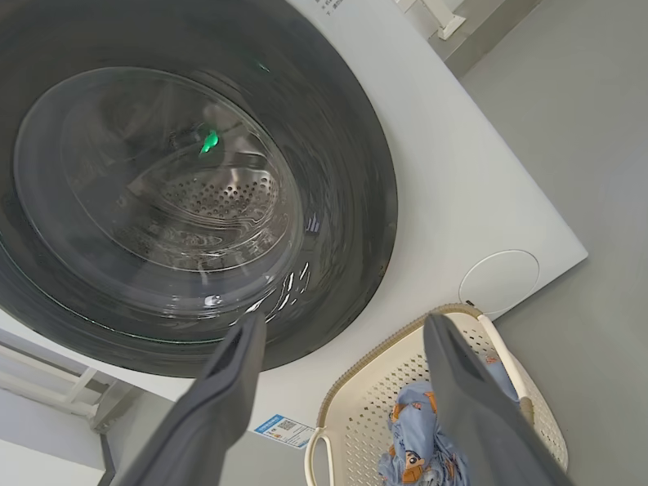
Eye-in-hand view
- Can you tell if pixel (605, 185) is closer to the camera than pixel (221, 229)? True or false?
- False.
- What distance is pixel (583, 12) from the camera at in mm?
- 898 millimeters.
- Compare the depth of pixel (488, 401) and pixel (278, 403); which is closer to the camera?
- Pixel (488, 401).
- depth of pixel (252, 458) relative to pixel (354, 350), how much more
(Unit: mm)
- 292 millimeters.
